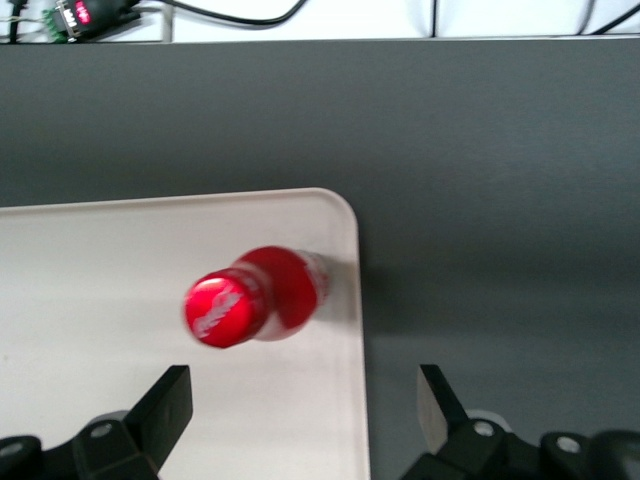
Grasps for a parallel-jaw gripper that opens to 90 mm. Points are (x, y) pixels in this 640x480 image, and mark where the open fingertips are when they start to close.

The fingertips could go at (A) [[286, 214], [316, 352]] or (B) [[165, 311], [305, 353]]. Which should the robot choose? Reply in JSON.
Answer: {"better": "B", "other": "slips"}

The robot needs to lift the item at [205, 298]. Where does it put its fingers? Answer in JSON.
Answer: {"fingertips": [[224, 246], [260, 359]]}

